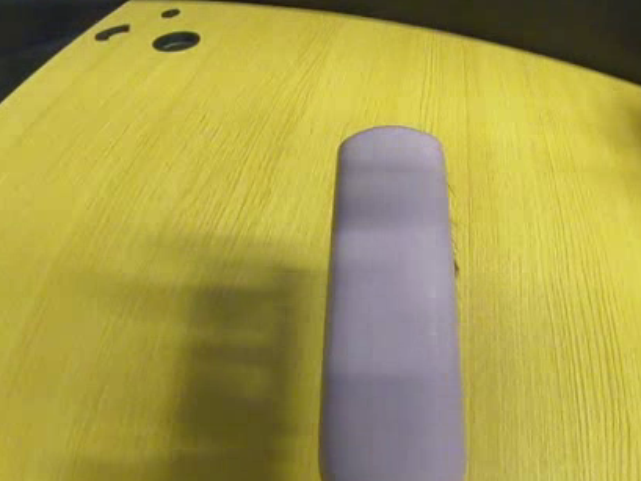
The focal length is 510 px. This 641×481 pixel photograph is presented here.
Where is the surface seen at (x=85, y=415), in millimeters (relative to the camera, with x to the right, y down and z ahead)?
(-124, 98, 222)

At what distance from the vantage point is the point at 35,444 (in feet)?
0.68

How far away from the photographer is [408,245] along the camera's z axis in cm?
12.5

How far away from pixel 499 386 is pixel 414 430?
0.561ft

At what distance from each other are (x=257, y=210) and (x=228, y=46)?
0.26 meters

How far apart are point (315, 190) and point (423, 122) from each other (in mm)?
131

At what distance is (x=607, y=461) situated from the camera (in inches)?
8.38

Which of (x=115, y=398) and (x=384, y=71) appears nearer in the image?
(x=115, y=398)

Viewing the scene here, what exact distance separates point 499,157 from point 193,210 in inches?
9.42

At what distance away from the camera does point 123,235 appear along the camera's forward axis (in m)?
0.30

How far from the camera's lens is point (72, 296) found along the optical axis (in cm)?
27.1

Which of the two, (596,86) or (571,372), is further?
(596,86)

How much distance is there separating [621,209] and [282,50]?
1.173 feet

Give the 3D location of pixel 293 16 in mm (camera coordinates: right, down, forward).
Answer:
(-39, -294, 528)

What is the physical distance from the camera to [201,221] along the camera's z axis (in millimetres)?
315

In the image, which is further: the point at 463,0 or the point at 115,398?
the point at 463,0

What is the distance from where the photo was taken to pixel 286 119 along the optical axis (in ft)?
1.29

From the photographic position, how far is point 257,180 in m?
0.34

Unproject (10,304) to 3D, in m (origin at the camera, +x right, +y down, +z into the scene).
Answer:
(-0.193, 0.040, 0.264)

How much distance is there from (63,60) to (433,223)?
50.0 centimetres

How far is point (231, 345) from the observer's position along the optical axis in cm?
25.7
